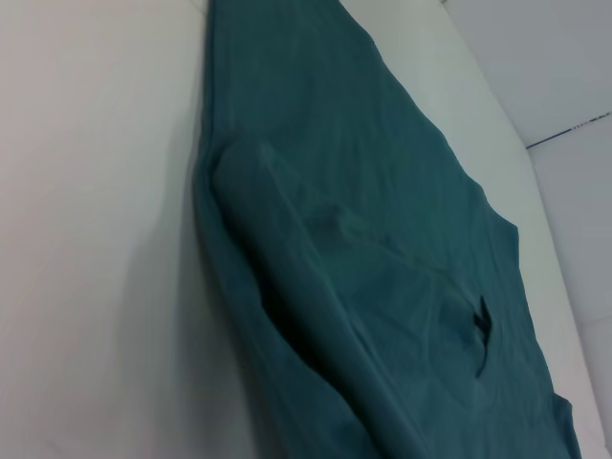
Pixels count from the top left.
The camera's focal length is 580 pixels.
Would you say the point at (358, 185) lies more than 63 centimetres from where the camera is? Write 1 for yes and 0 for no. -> 0
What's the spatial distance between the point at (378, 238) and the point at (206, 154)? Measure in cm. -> My estimate is 16.6 centimetres.
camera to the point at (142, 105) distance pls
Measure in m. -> The depth is 0.240 metres.
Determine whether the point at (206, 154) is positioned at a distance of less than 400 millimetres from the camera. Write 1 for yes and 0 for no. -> 1
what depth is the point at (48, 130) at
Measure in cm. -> The point at (48, 130) sits about 19.6 centimetres away.
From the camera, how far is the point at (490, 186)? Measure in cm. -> The depth is 74.3 centimetres.
